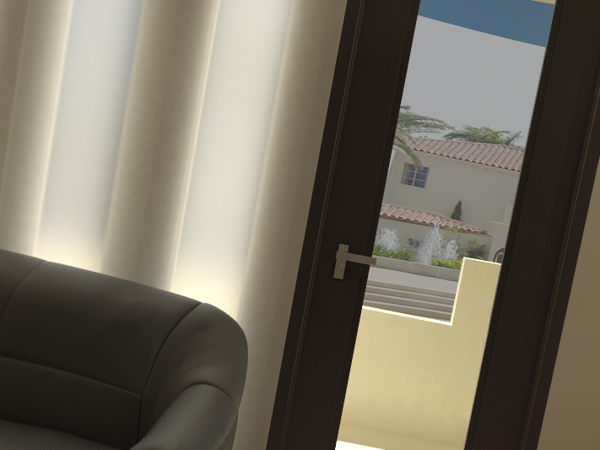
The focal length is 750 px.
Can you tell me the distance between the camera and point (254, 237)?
2.81 m

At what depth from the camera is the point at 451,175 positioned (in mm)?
2792

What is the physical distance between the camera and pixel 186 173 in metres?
2.82

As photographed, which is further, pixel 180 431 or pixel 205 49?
pixel 205 49

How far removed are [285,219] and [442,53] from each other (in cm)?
85

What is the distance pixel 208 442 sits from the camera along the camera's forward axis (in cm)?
198

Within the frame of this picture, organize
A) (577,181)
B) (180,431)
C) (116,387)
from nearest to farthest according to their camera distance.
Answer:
(180,431) → (116,387) → (577,181)

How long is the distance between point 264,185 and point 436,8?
91 cm

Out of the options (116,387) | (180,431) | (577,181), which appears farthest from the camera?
(577,181)

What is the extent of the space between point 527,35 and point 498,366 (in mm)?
1240

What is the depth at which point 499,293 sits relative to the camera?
109 inches

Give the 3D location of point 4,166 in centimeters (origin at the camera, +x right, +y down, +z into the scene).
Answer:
(-110, -22, 289)

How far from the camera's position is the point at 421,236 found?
9.23 feet

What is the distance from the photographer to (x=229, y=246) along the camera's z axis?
2817 mm

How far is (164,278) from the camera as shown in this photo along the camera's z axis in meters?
2.85

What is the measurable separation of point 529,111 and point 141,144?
145cm

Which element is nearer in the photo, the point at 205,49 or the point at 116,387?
the point at 116,387

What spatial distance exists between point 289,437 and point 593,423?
3.78 feet

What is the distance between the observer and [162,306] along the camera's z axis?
256cm

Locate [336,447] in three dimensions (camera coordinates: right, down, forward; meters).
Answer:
(0.14, 0.86, 2.88)

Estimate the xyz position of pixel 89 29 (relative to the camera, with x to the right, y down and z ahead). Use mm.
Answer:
(-766, -715, 2840)

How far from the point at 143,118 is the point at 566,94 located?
5.12 feet

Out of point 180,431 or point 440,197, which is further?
point 440,197
